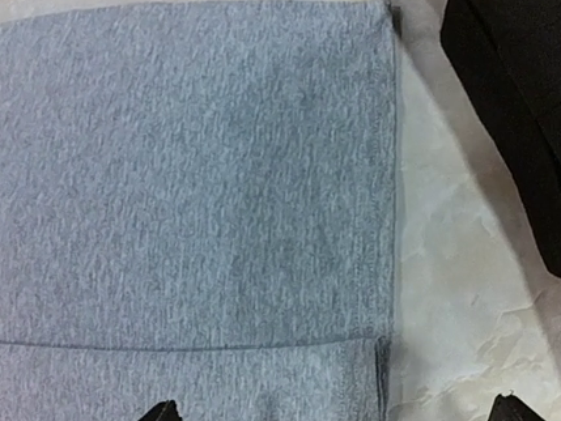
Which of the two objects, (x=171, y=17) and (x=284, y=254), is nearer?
(x=284, y=254)

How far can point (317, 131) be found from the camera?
0.735 feet

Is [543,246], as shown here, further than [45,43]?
No

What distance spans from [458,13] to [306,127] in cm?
10.2

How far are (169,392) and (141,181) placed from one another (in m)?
0.106

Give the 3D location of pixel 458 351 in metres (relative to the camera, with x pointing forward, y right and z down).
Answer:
(0.199, 0.086, 0.070)

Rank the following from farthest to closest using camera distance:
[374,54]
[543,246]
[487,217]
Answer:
[374,54] → [487,217] → [543,246]

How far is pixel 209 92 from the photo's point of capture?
0.231 metres

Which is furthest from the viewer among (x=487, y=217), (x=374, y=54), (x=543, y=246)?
(x=374, y=54)

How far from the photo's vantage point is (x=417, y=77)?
229 mm

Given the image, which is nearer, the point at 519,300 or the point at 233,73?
the point at 519,300

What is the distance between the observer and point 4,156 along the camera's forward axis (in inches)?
9.02

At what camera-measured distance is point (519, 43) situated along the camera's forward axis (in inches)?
4.90

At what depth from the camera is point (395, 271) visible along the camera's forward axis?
8.24 inches

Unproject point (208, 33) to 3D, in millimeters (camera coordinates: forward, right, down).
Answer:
(239, -43, -100)

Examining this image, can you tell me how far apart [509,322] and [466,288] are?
0.030 metres

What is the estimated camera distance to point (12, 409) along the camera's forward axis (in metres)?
0.199

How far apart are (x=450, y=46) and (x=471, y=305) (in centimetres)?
14.1

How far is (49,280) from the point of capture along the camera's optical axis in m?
0.213

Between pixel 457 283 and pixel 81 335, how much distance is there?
0.191m

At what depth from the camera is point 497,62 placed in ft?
0.607

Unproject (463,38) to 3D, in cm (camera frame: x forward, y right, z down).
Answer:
(20.9, 9.5, -9.1)
